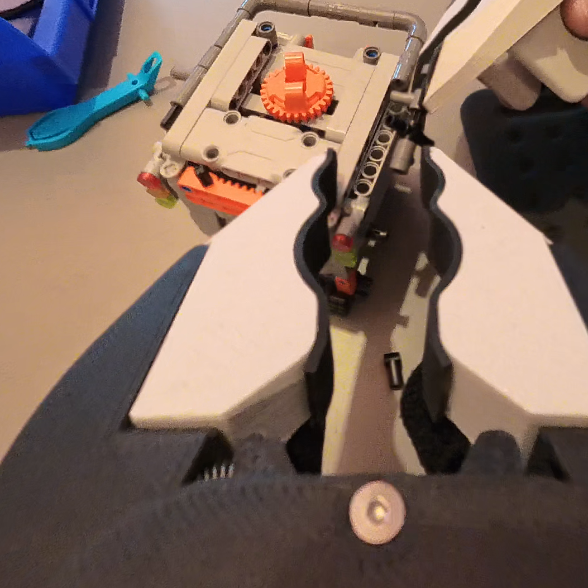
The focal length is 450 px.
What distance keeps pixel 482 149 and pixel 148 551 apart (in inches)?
10.16

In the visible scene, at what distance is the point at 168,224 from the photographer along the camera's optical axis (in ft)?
0.93

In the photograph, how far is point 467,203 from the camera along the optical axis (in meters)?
0.10

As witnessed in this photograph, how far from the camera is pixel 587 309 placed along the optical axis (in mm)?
72

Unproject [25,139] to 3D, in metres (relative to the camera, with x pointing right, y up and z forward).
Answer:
(-0.172, 0.107, 0.320)

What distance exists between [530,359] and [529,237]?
0.03 metres

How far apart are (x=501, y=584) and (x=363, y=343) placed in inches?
7.62

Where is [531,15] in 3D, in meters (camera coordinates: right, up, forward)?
(0.083, 0.097, 0.129)

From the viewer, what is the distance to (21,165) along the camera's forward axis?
0.32m

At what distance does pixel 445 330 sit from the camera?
0.07 m

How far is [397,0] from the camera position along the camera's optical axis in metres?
0.31

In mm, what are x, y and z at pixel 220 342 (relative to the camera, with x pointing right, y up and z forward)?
(-11, -6, 80)

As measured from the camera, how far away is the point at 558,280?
78mm

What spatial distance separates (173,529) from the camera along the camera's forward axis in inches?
2.26

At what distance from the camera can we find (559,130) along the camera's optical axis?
0.23m
